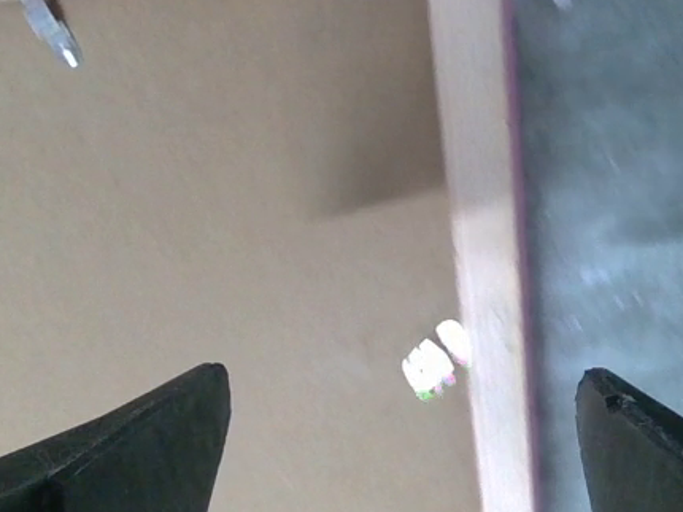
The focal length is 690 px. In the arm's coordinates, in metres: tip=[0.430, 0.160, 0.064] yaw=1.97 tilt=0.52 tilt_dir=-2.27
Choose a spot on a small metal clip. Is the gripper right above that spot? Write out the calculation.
Small metal clip: pixel (48, 26)
Where the gripper would land: (454, 289)
Offset right in the image ~ -0.114 m
Offset up in the image ~ 0.069 m
Image right, in the arm's axes = (cos(yaw), sin(yaw)) = (cos(1.97), sin(1.97)) = (-0.389, 0.921)
Image up, in the arm's axes = (-sin(yaw), cos(yaw)) = (-0.921, -0.389)
Move = offset right * image right + offset up * image up = -0.114 * (-0.389, 0.921) + 0.069 * (-0.921, -0.389) = (-0.019, -0.132) m
New position = tip + move = (0.430, 0.160) + (-0.019, -0.132) = (0.411, 0.028) m
Length of the move = sqrt((-0.019)**2 + (-0.132)**2) = 0.133 m
Lined up (within 0.02 m)? 0.133 >= 0.02, so no
